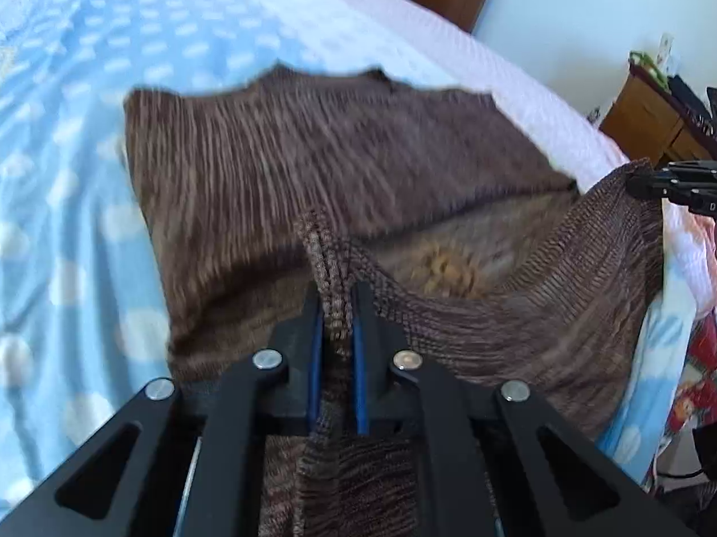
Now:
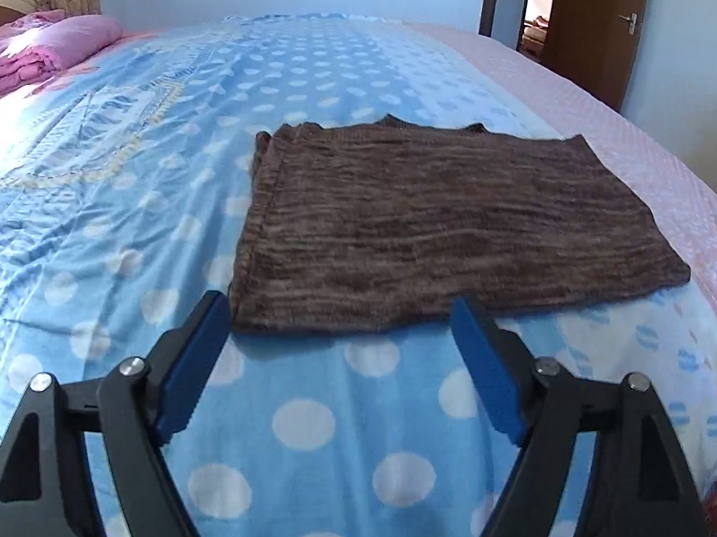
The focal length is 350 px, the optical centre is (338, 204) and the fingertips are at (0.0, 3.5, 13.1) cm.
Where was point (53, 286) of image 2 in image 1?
out of view
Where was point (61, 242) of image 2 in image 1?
out of view
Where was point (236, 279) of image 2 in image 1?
[176, 333]
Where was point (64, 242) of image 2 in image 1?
out of view
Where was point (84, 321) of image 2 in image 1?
[14, 482]
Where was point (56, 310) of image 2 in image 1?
out of view
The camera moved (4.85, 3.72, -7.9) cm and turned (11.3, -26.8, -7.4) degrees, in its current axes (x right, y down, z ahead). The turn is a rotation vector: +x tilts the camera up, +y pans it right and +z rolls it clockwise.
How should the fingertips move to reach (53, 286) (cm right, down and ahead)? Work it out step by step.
Match in image 1: out of view, so can't triangulate
Depth ≈ 18.4 cm
Right of the camera ≈ -20.4 cm
Down from the camera ≈ 5.9 cm
Offset = (right, down, depth) − fingertips = (-20.4, 5.9, 18.4) − (0.0, 3.5, 13.1) = (-20.4, 2.4, 5.3) cm
If I closed now, would that point be between the fingertips? no
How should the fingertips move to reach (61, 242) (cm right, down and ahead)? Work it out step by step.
Match in image 1: out of view, so can't triangulate
Depth ≈ 22.1 cm
Right of the camera ≈ -22.9 cm
Down from the camera ≈ 3.2 cm
Offset = (right, down, depth) − fingertips = (-22.9, 3.2, 22.1) − (0.0, 3.5, 13.1) = (-22.9, -0.3, 9.0) cm
If I closed now, would that point be between the fingertips? no
